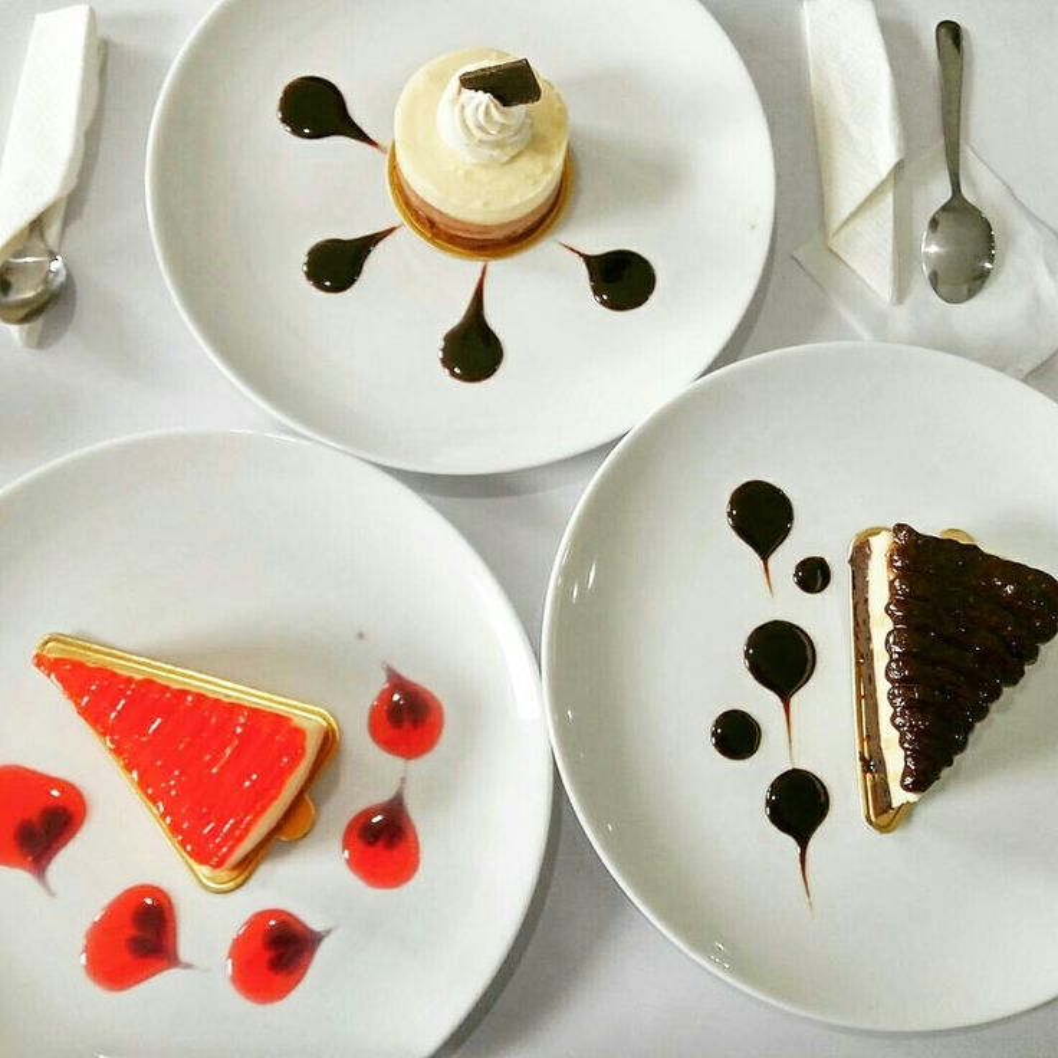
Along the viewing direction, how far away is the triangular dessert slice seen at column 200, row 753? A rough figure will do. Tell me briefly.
680 mm from the camera.
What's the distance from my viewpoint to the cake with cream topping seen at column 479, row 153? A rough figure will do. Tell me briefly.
Estimated at 697 mm.
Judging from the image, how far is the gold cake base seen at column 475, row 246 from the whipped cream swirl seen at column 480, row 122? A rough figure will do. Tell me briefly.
approx 55 mm
